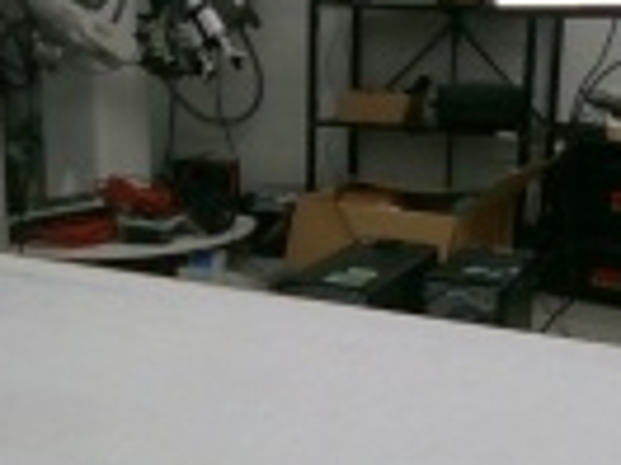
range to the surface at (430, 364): 0.41 m
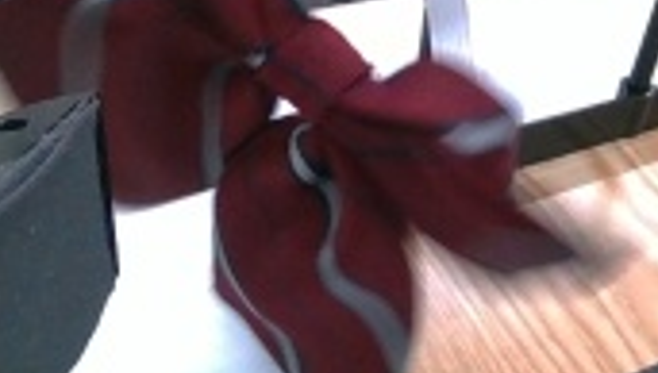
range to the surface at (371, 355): 0.18 m
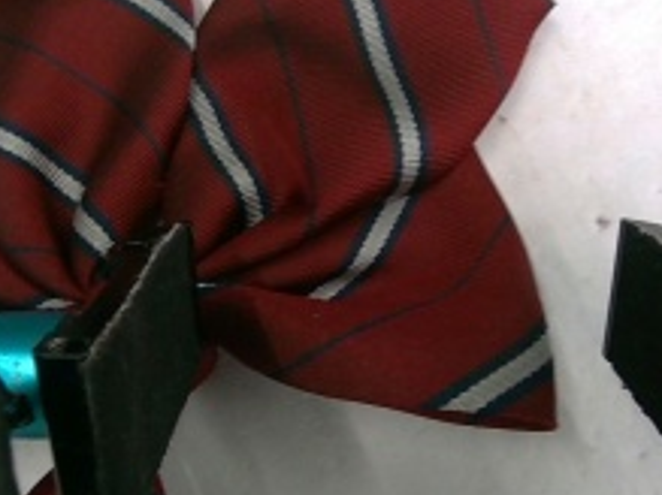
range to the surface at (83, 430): 0.06 m
